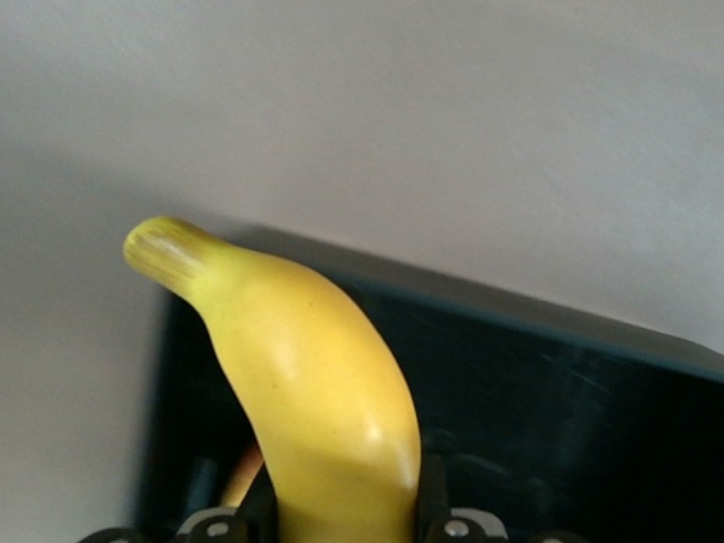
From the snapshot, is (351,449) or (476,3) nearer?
(351,449)

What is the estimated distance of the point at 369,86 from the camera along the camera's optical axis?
0.308m

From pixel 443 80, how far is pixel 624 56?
100mm

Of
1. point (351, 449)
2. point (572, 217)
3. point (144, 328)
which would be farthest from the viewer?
point (144, 328)

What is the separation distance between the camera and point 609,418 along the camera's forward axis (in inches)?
13.61

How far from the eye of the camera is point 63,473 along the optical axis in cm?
36.7

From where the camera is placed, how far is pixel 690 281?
327 millimetres

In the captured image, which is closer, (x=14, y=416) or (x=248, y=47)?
(x=248, y=47)

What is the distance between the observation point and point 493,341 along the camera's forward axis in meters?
0.338

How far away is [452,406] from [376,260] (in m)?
0.106

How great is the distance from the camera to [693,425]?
1.099 ft

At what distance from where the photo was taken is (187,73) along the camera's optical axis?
30.9cm

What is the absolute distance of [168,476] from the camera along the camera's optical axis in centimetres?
36.6

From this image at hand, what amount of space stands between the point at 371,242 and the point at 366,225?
0.034 ft

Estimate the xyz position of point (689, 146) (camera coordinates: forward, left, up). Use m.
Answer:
(0.310, -0.188, 0.072)

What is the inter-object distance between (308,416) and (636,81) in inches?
10.98

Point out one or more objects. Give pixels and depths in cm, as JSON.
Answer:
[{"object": "banana", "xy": [317, 432], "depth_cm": 12.5}]

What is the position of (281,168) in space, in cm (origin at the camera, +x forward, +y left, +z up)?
(31.9, 4.5, 5.8)
